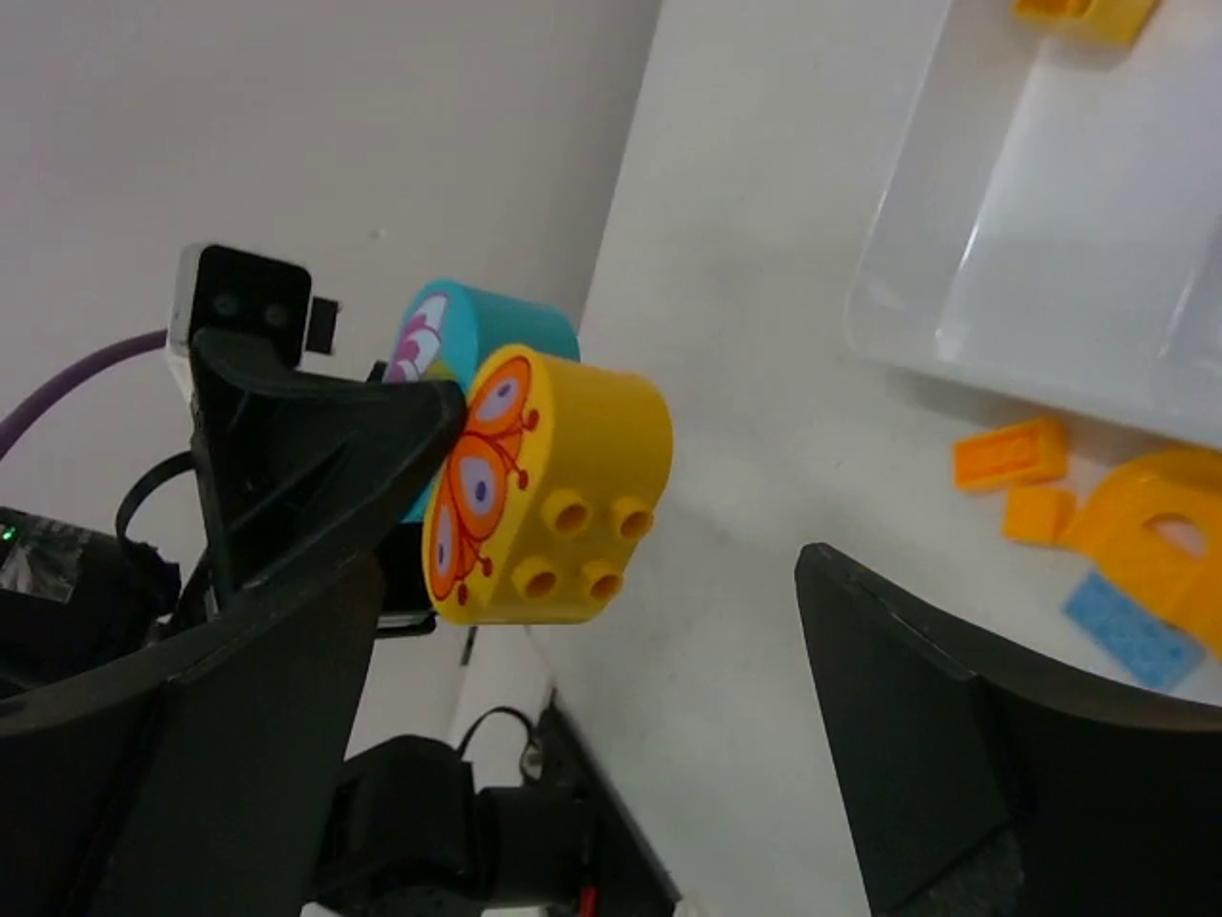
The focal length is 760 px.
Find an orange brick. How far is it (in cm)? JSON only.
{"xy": [1024, 453], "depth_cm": 21.9}
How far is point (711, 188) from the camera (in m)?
0.455
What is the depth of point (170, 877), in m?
0.079
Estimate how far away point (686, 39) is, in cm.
53.2
